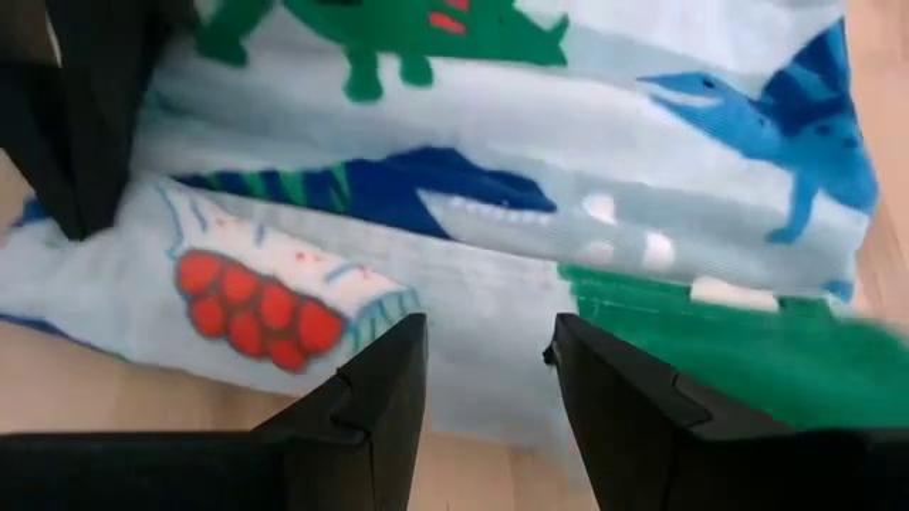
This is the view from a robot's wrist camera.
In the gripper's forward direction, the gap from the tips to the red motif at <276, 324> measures 2.7 centimetres.
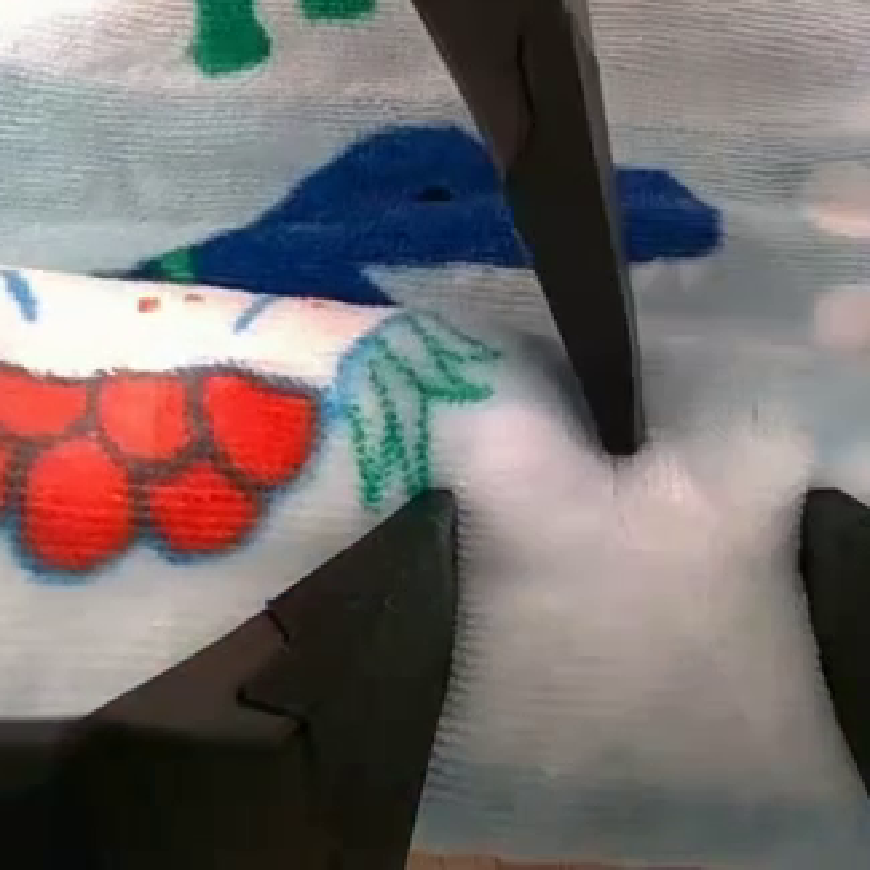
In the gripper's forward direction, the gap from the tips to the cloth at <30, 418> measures 1.1 centimetres.
